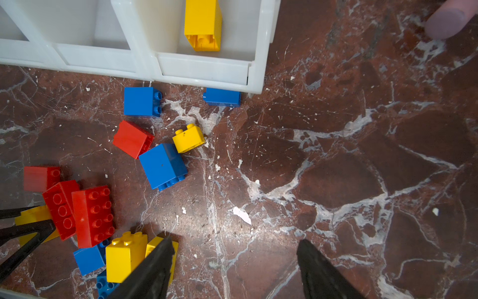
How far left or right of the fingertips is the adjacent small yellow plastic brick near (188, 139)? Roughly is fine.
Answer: left 5 cm
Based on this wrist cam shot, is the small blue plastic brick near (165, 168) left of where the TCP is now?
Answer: yes
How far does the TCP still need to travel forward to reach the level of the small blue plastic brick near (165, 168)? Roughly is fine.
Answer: ~9 cm
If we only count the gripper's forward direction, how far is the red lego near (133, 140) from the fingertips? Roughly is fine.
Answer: ~13 cm
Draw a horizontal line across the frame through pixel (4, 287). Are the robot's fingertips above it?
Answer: yes
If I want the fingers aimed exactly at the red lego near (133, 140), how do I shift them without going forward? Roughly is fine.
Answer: left 12 cm, then up 0 cm
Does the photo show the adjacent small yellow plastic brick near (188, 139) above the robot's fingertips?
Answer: yes
